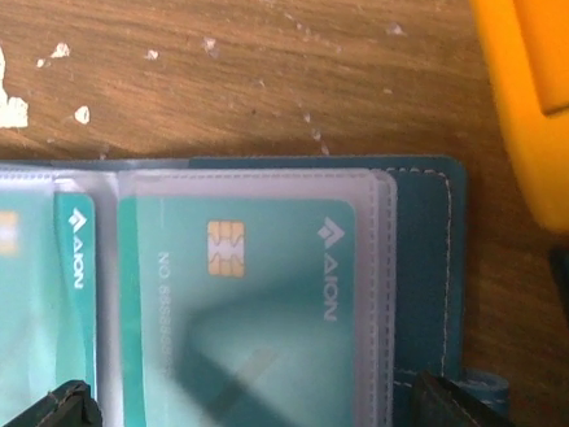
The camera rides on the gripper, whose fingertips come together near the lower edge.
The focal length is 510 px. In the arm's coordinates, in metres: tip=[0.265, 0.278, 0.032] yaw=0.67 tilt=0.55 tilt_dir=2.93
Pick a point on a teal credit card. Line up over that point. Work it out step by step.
Teal credit card: at (239, 287)
Going straight down, the gripper lands at: (264, 400)
Error right in the image ≈ -0.005 m
Error up in the image ≈ 0.022 m
Image right, in the arm's axes = (cos(yaw), sin(yaw)) = (cos(0.67), sin(0.67)) = (0.784, 0.621)
Image up, in the arm's axes = (-sin(yaw), cos(yaw)) = (-0.621, 0.784)
Move = error right × image right + error up × image up = -0.005 × (0.784, 0.621) + 0.022 × (-0.621, 0.784) = (-0.018, 0.014) m
Target = tip + move = (0.265, 0.278) + (-0.018, 0.014) = (0.247, 0.292) m
Distance to move = √((-0.018)² + 0.014²) = 0.023 m
Lined up before the move (within 0.02 m)? 0.023 ≥ 0.02, so no
